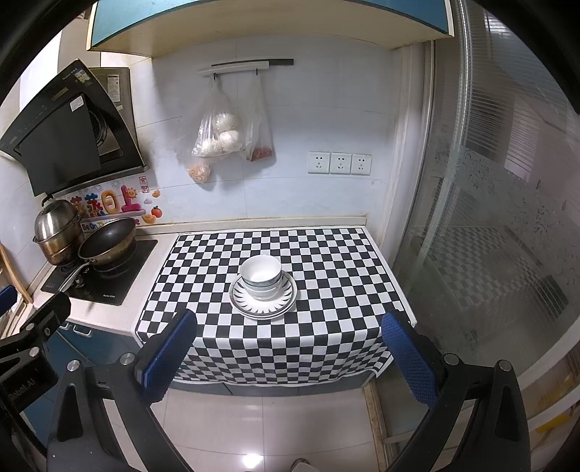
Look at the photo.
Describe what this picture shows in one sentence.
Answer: A wide-angle view of a small kitchen shows a black-and-white checkered cloth with stacked white bowls and a plate on it, pans on a stove to the left, plastic bags hanging on the wall, and a glass panel on the right.
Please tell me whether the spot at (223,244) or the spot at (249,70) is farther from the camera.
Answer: spot at (223,244)
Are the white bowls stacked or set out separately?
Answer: The bowls are stacked on top of each other.
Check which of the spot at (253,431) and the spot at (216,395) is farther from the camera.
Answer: spot at (216,395)
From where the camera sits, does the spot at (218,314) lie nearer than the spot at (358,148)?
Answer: yep
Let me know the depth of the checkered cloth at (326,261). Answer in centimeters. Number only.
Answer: 89.1
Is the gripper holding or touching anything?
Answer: No, the gripper's jaws are apart and it isn't holding anything.
